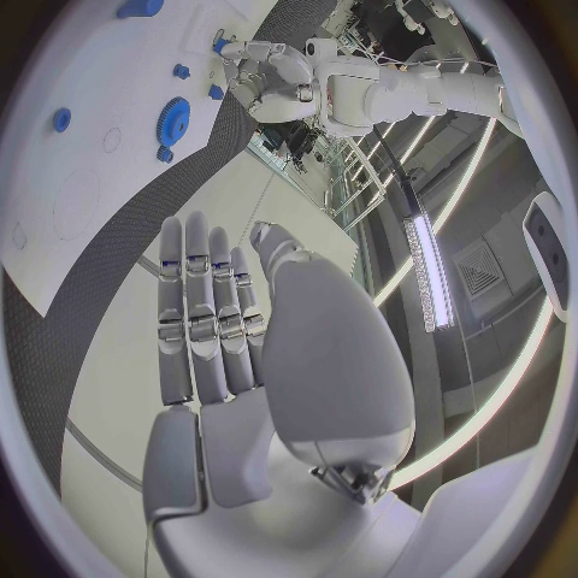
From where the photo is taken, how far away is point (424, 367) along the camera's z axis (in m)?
1.43

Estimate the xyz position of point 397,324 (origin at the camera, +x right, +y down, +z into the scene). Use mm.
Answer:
(1601, 395, 1921)

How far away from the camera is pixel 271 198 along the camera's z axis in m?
1.28

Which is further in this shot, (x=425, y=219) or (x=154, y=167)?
(x=425, y=219)

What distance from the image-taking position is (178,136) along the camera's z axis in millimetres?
161

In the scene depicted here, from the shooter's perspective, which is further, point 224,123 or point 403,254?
point 403,254

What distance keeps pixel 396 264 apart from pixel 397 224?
57.2cm

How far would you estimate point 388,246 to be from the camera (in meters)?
2.33

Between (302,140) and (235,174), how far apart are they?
3.292 feet

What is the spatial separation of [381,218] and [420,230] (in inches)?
102.19

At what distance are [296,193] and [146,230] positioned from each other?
1.25 m

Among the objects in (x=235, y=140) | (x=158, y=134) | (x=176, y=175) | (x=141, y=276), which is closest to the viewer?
(x=158, y=134)

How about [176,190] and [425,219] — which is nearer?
[176,190]

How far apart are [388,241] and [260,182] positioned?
2.26 meters

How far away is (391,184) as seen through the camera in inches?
96.14

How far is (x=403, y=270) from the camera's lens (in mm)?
1311

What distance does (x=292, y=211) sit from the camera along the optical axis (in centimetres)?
133.1

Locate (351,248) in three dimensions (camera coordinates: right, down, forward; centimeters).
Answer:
(65.8, -31.3, 148.1)

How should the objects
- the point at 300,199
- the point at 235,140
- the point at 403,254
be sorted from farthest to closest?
the point at 403,254
the point at 300,199
the point at 235,140

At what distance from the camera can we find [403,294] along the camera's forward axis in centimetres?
197.2

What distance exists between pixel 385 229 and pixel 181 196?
3.03 m

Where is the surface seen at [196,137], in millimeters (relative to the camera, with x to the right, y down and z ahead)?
(-164, -231, 234)

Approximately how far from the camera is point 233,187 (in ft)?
3.68
